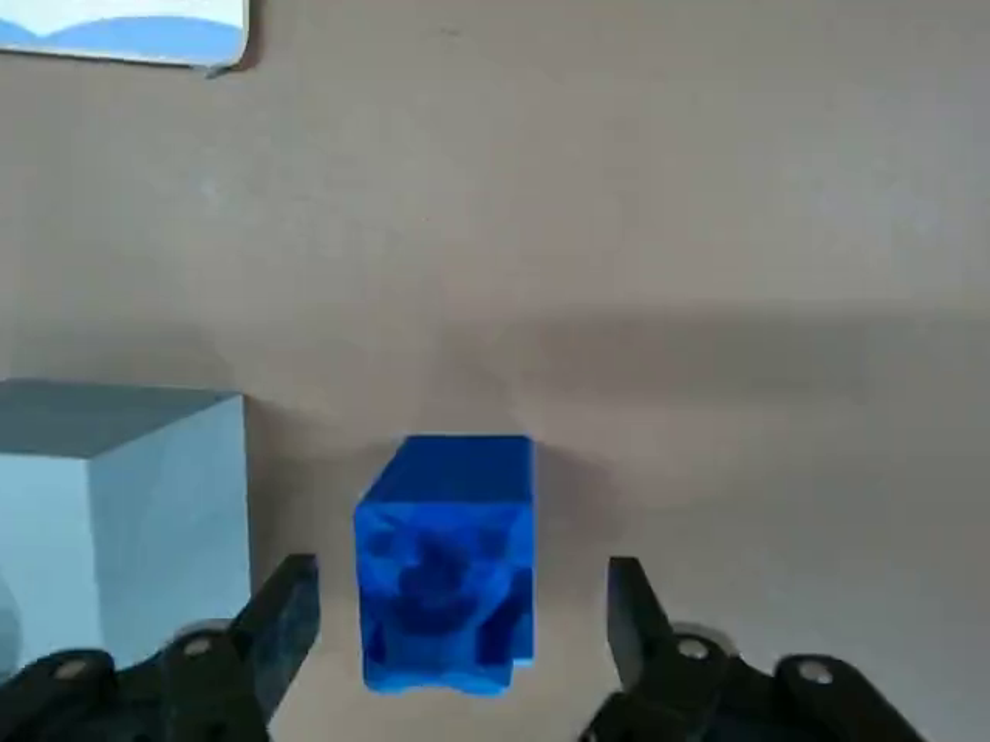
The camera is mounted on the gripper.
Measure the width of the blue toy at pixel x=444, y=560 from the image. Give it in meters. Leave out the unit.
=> 0.043
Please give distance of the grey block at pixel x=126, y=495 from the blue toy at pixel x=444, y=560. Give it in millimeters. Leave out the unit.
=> 85
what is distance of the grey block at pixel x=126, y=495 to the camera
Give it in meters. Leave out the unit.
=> 0.154
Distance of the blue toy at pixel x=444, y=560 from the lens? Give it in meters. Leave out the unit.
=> 0.144
